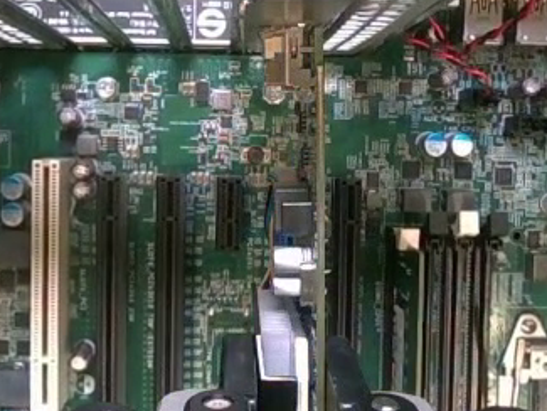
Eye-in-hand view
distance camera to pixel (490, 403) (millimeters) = 246
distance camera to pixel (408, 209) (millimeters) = 236
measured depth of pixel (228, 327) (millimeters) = 239
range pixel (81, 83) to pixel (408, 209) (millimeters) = 123
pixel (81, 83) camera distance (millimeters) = 228
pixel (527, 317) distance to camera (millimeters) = 244
